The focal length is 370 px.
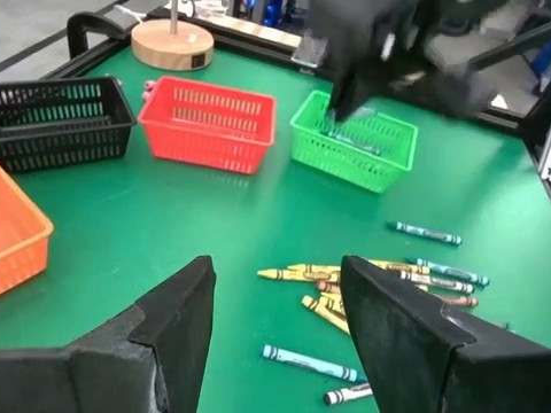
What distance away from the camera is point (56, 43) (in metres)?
2.02

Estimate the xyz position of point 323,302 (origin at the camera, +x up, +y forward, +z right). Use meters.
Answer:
(-0.088, 0.347, 0.043)

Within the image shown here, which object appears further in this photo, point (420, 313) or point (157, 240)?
point (157, 240)

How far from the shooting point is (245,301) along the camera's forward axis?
0.33 metres

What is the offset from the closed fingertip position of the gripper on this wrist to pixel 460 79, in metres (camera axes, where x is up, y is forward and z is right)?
(0.107, 0.157, 0.126)

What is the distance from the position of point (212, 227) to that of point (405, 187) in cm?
27.8

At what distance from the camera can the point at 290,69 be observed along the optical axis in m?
0.69

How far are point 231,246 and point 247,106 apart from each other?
0.690 ft

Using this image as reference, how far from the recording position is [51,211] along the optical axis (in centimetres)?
34.8

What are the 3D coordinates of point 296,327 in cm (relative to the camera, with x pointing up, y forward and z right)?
(-10.6, 32.7, 1.8)

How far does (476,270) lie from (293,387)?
0.27 m

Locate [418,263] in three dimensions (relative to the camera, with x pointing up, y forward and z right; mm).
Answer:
(-62, 418, 154)

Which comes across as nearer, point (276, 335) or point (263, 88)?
point (276, 335)

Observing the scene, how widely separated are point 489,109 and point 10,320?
0.78m

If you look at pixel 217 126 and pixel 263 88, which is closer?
pixel 217 126

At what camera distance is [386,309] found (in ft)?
0.26

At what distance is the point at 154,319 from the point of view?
66mm

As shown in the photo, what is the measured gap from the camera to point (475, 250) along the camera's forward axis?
0.46m

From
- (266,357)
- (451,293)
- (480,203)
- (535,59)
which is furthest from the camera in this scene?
(535,59)

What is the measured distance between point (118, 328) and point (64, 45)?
2461 millimetres

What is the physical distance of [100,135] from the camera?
38.3 cm

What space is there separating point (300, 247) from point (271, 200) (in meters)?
0.07

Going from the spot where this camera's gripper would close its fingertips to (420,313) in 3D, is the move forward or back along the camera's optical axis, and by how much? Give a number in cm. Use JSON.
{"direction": "back", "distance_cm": 3.8}

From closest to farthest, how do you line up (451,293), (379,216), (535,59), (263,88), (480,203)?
(451,293) < (379,216) < (480,203) < (263,88) < (535,59)

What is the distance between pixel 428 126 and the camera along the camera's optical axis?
2.171ft

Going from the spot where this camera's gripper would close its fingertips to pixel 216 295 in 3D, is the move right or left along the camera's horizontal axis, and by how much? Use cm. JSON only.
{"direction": "left", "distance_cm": 5.4}

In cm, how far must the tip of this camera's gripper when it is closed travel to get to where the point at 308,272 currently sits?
26.3
